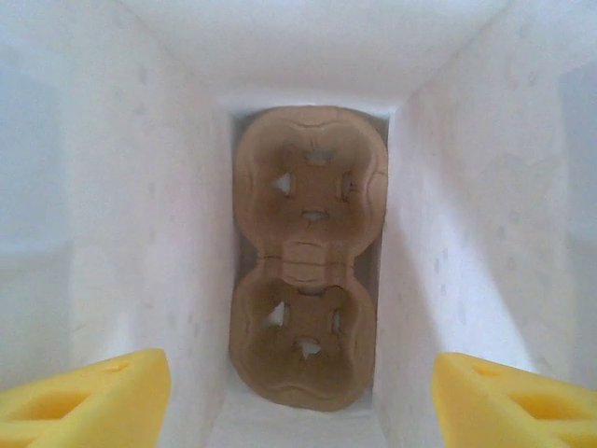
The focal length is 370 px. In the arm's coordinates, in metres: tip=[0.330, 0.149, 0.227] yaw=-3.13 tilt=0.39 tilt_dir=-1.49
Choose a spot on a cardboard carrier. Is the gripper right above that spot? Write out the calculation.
Cardboard carrier: at (306, 261)
Spot straight below the gripper: (308, 269)
Gap right in the image ≈ -0.002 m
Gap up in the image ≈ 0.005 m
Image right, in the arm's axes = (cos(yaw), sin(yaw)) = (cos(-3.13), sin(-3.13)) = (-1.000, -0.012)
Image up, in the arm's axes = (-sin(yaw), cos(yaw)) = (0.012, -1.000)
Move = gap right × image right + gap up × image up = -0.002 × (-1.000, -0.012) + 0.005 × (0.012, -1.000) = (0.002, -0.005) m
New position = tip + move = (0.330, 0.149) + (0.002, -0.005) = (0.332, 0.144) m
Distance to move = √(0.002² + (-0.005)²) = 0.005 m
Lined up (within 0.02 m)? 0.005 < 0.02, so yes
